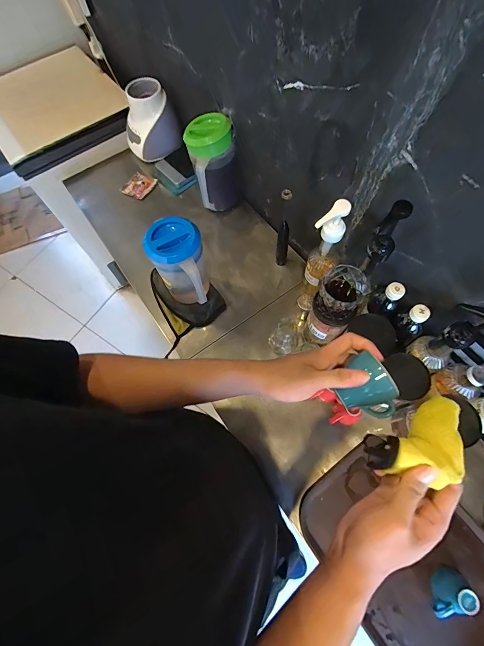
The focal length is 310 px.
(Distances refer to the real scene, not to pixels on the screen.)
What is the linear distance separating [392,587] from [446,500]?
476mm

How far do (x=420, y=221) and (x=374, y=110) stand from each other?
189 mm

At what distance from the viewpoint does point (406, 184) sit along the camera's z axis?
1.631 feet

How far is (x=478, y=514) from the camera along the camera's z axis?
0.65 meters

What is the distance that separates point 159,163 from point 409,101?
826mm

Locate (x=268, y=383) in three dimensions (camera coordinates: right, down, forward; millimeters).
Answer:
(32, 73, 369)

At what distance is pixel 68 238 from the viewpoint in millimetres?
1873

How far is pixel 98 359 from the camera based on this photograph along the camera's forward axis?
39.0cm

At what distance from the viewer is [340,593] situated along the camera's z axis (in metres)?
0.30

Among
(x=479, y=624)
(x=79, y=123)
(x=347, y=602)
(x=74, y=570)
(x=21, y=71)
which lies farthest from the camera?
(x=79, y=123)

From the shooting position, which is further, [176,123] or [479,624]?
[176,123]

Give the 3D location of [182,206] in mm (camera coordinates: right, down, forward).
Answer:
(-202, -398, 1047)

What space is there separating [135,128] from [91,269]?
1.02m

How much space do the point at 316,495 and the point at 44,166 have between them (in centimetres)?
131.5

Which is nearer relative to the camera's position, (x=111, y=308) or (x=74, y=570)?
(x=74, y=570)

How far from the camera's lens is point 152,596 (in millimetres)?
211

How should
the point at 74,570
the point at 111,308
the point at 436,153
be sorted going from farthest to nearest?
1. the point at 111,308
2. the point at 436,153
3. the point at 74,570

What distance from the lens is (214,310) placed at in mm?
839

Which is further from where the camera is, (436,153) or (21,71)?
(21,71)

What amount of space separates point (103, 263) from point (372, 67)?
1688mm

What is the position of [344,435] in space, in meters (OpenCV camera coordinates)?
(0.235, 0.259, 0.705)

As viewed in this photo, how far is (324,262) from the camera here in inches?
28.13

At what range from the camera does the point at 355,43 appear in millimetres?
438
